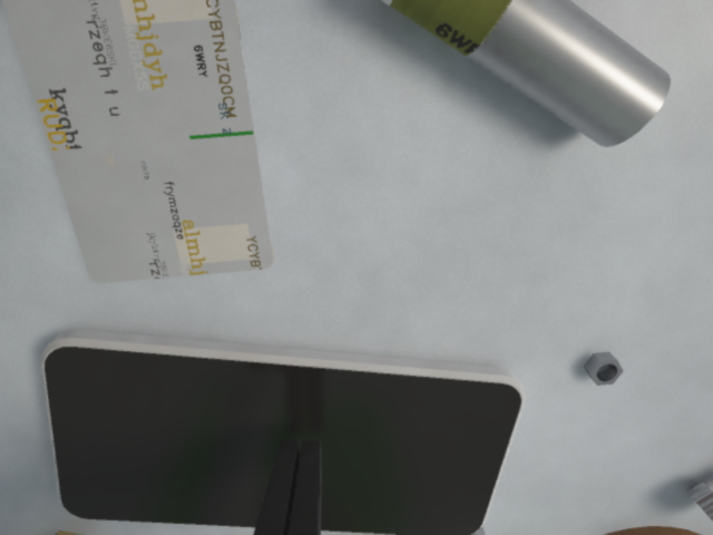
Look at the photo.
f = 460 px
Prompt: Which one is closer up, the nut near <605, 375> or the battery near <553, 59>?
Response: That's the battery.

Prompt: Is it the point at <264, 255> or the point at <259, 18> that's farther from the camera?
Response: Farther: the point at <264, 255>

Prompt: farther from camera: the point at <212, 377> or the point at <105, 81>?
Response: Looks like the point at <212, 377>.

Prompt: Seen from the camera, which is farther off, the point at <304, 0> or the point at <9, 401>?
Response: the point at <9, 401>

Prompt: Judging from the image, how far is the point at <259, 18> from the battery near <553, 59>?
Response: It comes to 7.0 centimeters.

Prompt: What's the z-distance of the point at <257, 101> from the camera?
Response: Estimated at 12.1 centimeters.

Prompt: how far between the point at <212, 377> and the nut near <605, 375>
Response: I get 13.0 centimeters.

